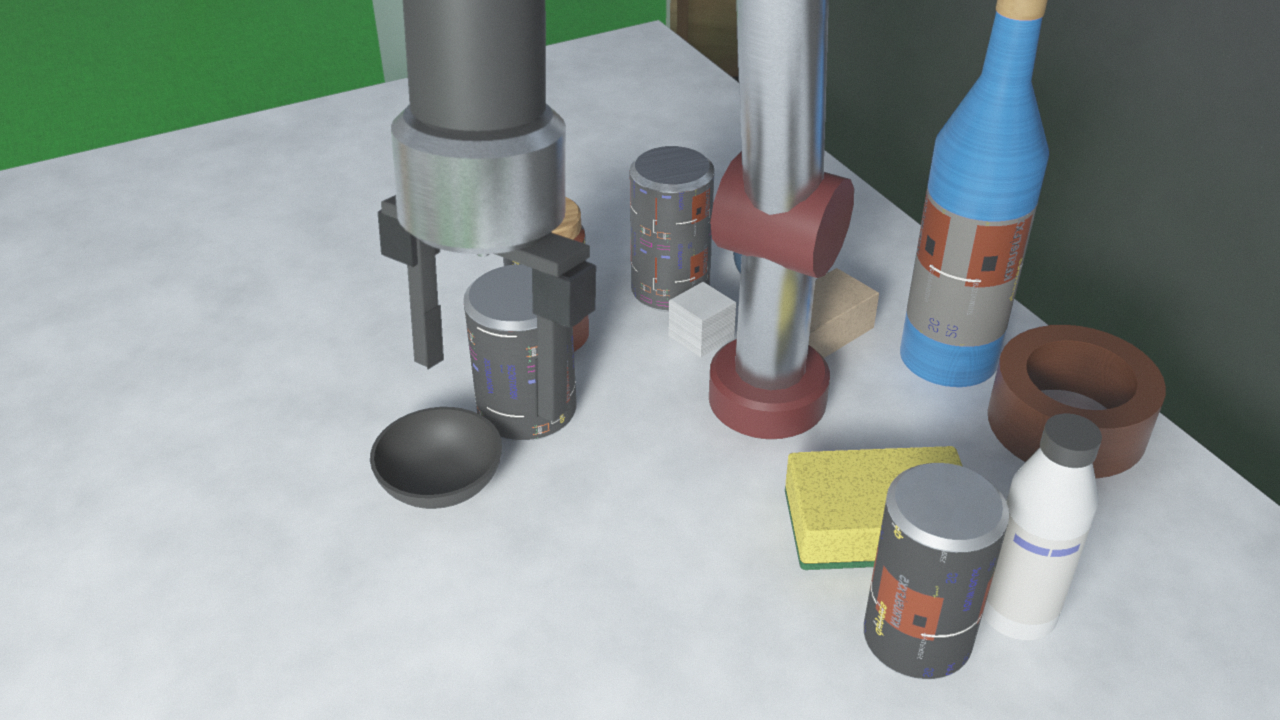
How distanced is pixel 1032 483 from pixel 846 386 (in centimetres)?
25.8

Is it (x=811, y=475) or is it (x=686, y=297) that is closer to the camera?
(x=811, y=475)

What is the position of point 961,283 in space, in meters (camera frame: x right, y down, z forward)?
(0.229, -0.054, 0.857)

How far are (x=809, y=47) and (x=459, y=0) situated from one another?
0.310 m

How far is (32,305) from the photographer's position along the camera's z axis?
3.286 ft

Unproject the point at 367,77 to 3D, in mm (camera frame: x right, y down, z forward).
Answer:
(-738, -765, 3261)

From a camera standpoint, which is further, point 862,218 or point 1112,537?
point 862,218

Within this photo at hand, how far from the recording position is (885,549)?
0.673m

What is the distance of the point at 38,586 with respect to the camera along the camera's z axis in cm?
77.2

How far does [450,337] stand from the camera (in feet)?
3.170

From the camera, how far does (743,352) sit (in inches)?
33.66

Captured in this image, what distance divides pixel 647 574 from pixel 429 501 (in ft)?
0.495

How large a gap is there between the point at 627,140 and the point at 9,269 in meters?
0.576

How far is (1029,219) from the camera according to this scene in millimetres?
834

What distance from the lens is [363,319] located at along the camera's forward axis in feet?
3.231

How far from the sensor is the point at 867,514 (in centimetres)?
76.7

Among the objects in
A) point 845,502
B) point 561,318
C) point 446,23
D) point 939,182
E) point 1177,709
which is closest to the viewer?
point 446,23
